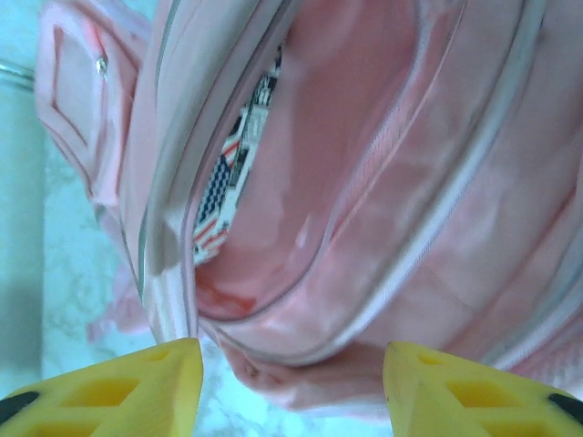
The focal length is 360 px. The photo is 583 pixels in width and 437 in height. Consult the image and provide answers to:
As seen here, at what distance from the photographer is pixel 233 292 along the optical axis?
0.653 feet

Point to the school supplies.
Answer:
(226, 177)

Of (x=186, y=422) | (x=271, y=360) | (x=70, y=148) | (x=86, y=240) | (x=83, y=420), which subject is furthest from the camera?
(x=86, y=240)

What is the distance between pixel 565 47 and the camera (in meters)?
0.12

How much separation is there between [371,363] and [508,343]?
0.188 ft

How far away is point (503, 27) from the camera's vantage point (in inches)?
4.75

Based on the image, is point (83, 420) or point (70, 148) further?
point (70, 148)

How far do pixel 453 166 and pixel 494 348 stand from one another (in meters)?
0.07

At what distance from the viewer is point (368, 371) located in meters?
0.16

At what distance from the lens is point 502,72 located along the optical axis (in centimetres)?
12.2

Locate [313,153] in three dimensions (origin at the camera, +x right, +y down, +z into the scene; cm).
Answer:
(1.1, -3.2, 17.0)

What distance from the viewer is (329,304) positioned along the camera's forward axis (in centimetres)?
16.8

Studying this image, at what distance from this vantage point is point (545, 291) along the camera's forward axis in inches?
4.88

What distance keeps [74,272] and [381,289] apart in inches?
19.78

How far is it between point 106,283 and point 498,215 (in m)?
0.45

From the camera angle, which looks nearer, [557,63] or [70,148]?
[557,63]

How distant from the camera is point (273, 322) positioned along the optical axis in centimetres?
18.6

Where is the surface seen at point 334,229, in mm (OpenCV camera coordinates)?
(20, 4, 164)
